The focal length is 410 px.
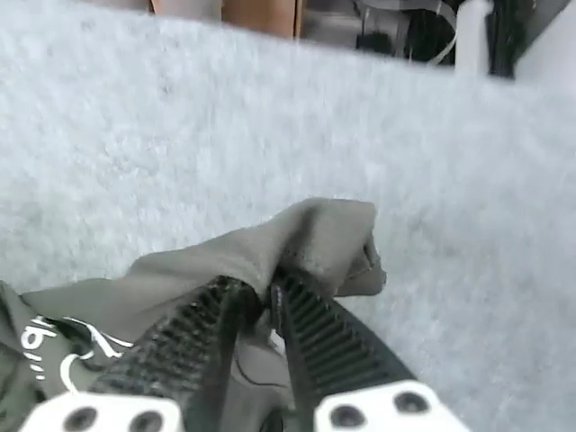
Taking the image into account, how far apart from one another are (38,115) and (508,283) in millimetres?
438

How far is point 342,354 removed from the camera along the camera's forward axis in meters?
0.094

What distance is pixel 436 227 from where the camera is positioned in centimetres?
35.0

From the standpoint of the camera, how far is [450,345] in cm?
31.6

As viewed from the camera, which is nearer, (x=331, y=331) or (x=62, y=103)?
(x=331, y=331)

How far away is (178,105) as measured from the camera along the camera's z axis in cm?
39.1

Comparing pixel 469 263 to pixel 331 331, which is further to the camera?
pixel 469 263

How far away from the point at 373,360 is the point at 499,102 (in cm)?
38.1

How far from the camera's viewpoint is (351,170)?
0.370m

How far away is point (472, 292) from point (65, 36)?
453 mm

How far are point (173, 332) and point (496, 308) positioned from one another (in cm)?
30.3

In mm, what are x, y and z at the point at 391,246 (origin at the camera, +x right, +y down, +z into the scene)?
(92, 30, 344)

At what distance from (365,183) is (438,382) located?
6.68 inches

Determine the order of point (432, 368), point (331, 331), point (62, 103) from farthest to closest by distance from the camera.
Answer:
point (62, 103) → point (432, 368) → point (331, 331)

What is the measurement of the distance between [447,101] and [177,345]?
0.375m

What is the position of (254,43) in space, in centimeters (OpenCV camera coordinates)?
(-2.9, -17.1, 42.0)

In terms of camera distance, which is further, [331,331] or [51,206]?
[51,206]

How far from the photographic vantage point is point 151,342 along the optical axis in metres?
0.096

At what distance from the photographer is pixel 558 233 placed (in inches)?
13.68

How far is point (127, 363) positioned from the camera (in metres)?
0.090

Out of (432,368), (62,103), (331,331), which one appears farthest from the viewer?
(62,103)

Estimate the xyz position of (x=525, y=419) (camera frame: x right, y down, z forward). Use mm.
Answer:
(177, 153, 298)

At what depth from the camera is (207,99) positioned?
39.4 cm
